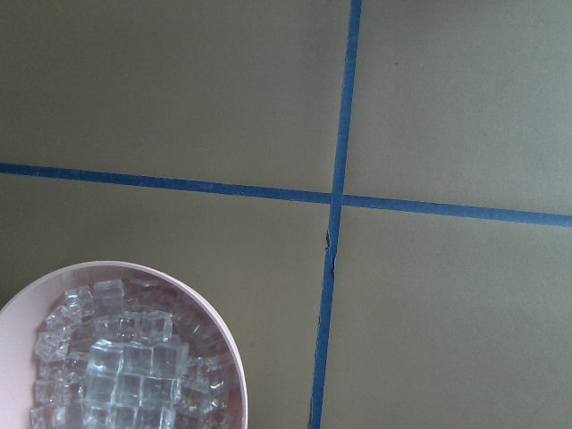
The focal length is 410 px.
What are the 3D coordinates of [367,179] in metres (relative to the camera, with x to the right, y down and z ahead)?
(0.075, -0.031, 0.382)

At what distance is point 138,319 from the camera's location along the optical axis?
1.095 feet

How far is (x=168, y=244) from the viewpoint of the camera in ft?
1.276

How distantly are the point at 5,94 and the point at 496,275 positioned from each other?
50.1cm

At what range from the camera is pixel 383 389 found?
368 millimetres

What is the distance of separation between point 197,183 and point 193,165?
18mm

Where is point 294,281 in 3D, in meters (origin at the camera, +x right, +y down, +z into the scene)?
(0.007, 0.063, 0.379)

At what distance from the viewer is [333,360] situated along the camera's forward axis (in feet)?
1.220

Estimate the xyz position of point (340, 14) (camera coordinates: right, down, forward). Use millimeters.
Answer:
(51, -190, 395)

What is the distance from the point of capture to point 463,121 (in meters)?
0.380

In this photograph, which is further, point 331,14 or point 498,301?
point 331,14

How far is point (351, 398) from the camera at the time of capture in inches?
14.51

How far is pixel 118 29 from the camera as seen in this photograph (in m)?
0.408

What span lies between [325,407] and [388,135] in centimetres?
25.4

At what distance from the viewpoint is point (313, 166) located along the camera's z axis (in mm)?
386

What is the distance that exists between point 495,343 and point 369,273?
12.5 cm

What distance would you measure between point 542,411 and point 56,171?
19.59 inches

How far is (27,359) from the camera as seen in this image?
33.7 centimetres

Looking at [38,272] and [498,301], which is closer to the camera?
[498,301]

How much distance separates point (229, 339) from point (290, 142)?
0.190 m
